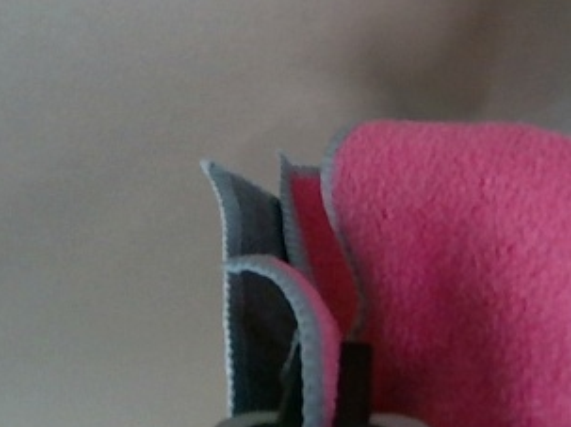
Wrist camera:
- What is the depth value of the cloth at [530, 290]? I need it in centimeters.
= 14.4
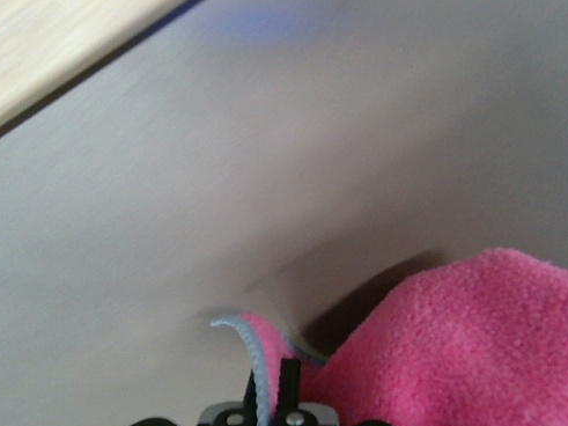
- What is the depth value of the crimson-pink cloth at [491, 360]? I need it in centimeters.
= 12.7
